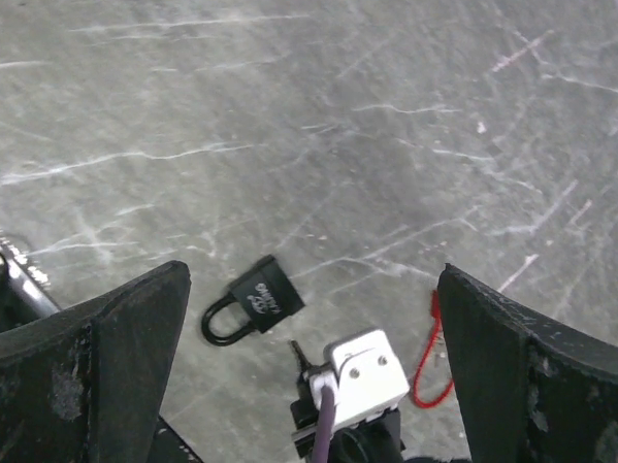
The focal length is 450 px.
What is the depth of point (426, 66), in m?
0.461
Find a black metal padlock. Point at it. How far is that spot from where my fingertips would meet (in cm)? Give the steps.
Where the fingertips would meet: at (311, 270), depth ≈ 14.9 cm
Black metal padlock: at (262, 292), depth ≈ 38.8 cm
Forward = object depth - fingertip depth = 38.8 - 14.9 = 23.9 cm
Right of the fingertips ≈ -5.3 cm
Down from the fingertips ≈ 4.7 cm
Distance = sqrt(forward^2 + right^2 + down^2) = sqrt(23.9^2 + (-5.3)^2 + 4.7^2) = 24.9 cm
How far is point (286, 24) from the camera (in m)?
0.398
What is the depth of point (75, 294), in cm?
35.3
